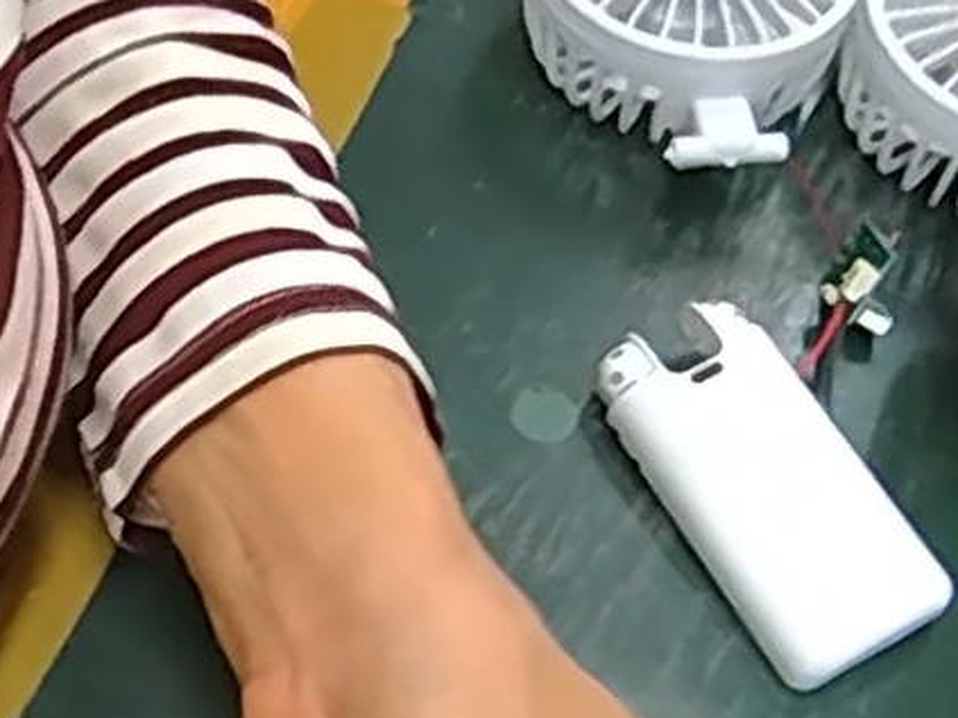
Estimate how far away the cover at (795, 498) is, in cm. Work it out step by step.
Edge pixels: (632, 334), (858, 666)
Real size ≈ 9.4 cm
Apparent size = √((858 - 632)² + (666 - 334)²) = 402 px
Focal length ≈ 1390 px
Distance from the camera = focal length × real size / apparent size = 1390 × 9.4 / 402 = 32.5 cm
